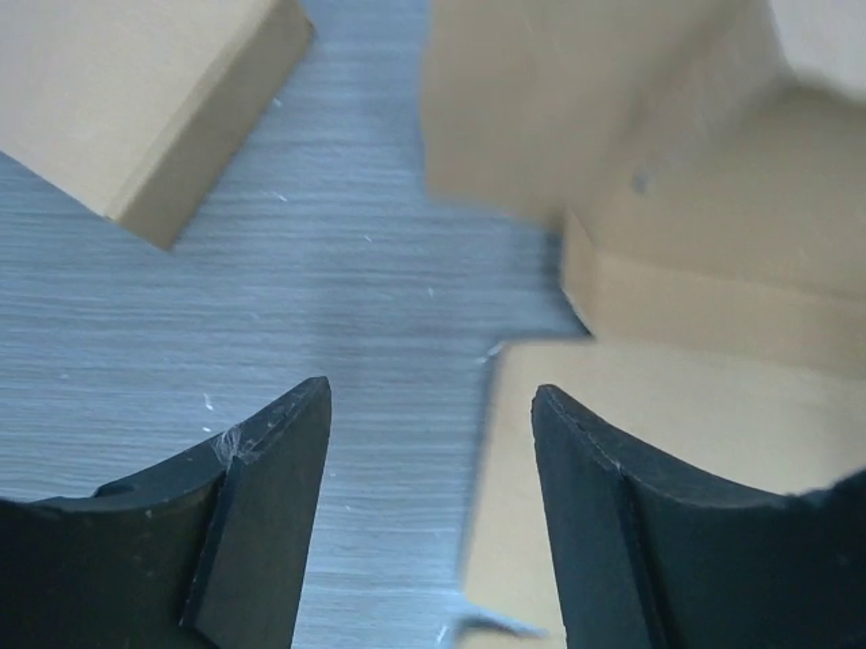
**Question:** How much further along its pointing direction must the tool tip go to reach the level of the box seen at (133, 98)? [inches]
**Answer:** Approximately 9in.

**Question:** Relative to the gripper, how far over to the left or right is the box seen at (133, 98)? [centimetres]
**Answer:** For the box seen at (133, 98): 18cm to the left.

